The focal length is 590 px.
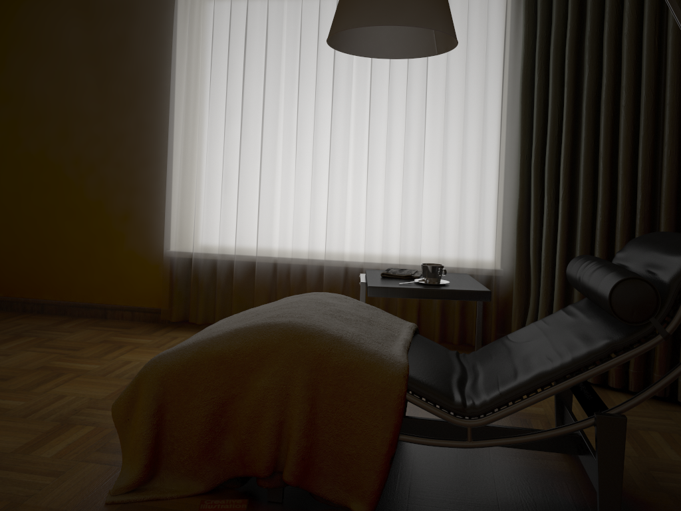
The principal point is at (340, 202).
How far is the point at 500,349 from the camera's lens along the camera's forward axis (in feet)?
6.56

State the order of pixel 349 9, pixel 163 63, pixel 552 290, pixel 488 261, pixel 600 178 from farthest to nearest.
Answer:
pixel 163 63
pixel 488 261
pixel 552 290
pixel 600 178
pixel 349 9

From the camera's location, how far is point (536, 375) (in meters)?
1.60

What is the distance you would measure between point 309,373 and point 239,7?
266 centimetres

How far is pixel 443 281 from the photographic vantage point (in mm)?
2537

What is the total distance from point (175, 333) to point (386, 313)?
6.17 feet

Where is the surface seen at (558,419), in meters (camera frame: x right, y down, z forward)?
(0.79, 0.78, 2.12)

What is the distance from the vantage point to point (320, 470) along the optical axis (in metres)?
1.64

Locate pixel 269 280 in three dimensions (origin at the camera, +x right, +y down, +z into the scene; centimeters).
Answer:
(-43, 48, 360)

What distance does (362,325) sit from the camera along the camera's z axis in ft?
6.15

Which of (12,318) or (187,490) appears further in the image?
(12,318)

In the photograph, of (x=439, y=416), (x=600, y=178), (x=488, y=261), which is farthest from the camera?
(x=488, y=261)

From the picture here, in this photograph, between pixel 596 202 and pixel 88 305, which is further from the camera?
pixel 88 305

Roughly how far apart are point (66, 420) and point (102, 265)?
1.82 metres

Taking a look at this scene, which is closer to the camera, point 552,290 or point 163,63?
point 552,290

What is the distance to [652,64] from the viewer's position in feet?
8.75

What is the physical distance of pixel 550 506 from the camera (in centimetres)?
171

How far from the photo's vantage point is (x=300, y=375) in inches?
65.0

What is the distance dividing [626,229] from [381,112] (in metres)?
1.47

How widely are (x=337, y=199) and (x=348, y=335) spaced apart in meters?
1.85

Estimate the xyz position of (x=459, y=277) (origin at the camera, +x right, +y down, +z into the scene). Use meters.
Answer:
(0.55, 0.35, 2.71)

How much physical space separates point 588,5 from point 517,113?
0.68 meters

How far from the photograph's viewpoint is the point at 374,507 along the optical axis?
158 cm
